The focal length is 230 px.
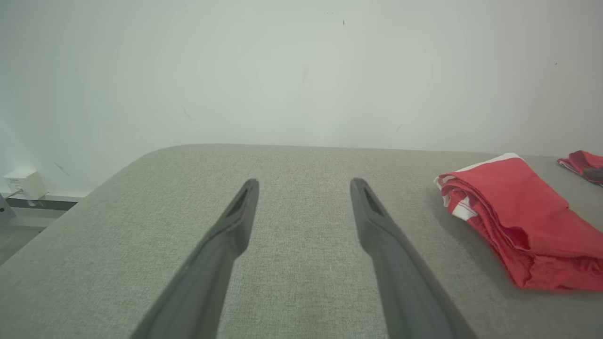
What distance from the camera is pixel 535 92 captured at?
577 millimetres

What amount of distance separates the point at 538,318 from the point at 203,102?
27.64 inches

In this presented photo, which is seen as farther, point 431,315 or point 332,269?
point 332,269

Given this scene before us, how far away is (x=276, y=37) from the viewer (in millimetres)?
528

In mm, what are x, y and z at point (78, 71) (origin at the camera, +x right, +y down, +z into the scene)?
(-578, -280, 556)

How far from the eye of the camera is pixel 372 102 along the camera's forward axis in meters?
0.598

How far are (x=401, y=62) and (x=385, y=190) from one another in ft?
1.312

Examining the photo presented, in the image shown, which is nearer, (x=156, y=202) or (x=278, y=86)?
(x=156, y=202)

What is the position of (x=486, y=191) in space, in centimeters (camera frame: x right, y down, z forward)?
(19.4, 1.2, 23.6)

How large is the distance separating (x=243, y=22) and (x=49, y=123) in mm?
640

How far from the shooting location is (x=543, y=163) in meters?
0.443

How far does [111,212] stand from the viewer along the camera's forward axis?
291 mm

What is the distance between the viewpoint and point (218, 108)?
0.606 m

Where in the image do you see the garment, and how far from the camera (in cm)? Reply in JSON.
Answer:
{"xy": [513, 221], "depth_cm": 21.2}

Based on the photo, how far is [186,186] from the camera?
1.101 ft

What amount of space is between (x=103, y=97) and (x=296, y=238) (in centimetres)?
68.7

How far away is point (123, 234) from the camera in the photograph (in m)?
0.254

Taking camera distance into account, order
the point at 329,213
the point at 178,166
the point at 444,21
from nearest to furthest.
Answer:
the point at 329,213 < the point at 178,166 < the point at 444,21
